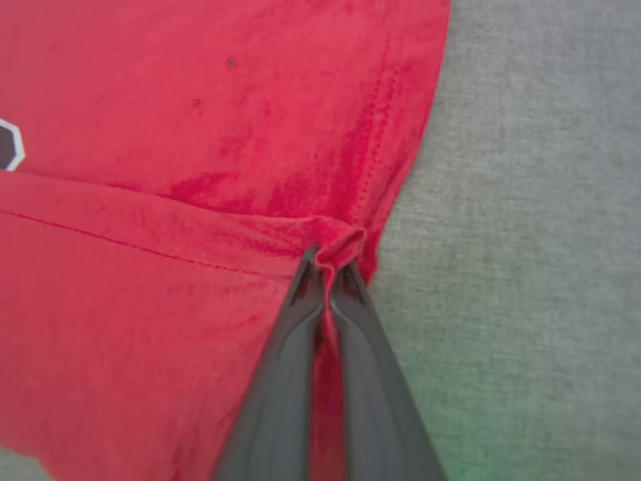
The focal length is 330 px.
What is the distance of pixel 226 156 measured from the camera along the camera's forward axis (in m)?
0.109

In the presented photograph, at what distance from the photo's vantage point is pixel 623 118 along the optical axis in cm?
10.5

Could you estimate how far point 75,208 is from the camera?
10.9 centimetres

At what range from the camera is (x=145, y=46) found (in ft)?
0.411

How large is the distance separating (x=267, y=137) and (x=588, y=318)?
0.112m

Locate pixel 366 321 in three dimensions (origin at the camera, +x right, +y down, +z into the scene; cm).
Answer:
(1.0, 1.8, 7.4)

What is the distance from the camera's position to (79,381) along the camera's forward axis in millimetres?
96

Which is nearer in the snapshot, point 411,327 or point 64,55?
point 411,327

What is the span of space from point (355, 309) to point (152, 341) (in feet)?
0.204

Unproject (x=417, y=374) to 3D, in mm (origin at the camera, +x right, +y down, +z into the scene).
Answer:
(27, 37, 91)

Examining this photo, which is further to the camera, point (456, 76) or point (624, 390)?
point (456, 76)

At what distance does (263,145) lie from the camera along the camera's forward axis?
0.356 feet

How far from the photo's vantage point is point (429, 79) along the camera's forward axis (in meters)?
0.111

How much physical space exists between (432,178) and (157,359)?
100 mm

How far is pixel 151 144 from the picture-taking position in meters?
0.114

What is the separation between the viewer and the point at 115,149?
115 millimetres

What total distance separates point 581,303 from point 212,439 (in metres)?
0.111

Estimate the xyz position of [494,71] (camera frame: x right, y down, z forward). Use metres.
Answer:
(0.061, -0.060, 0.113)

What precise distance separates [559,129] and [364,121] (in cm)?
6.5

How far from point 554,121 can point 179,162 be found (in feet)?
0.415
